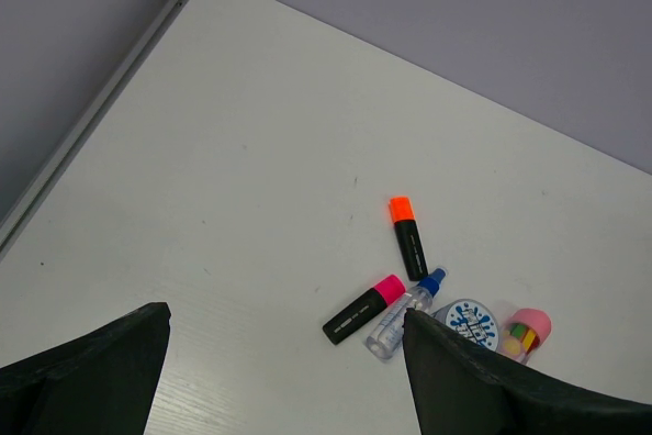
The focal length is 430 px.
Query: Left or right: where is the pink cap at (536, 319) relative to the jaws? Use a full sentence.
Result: To reach the pink cap at (536, 319), the hand has to go right.
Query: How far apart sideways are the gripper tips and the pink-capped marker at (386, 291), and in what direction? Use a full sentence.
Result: For the fingers to line up with the pink-capped marker at (386, 291), the hand should shift 9.6 cm right.
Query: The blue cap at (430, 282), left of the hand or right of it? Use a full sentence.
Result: To line up with the blue cap at (430, 282), the gripper must shift right.
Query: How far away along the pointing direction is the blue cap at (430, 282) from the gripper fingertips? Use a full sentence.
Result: The blue cap at (430, 282) lies ahead of the gripper tips, along the gripper axis, by 20.8 cm.
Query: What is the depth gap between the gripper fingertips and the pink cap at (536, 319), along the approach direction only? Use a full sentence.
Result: Along where the gripper points, the separation between its tips and the pink cap at (536, 319) is 17.8 cm.
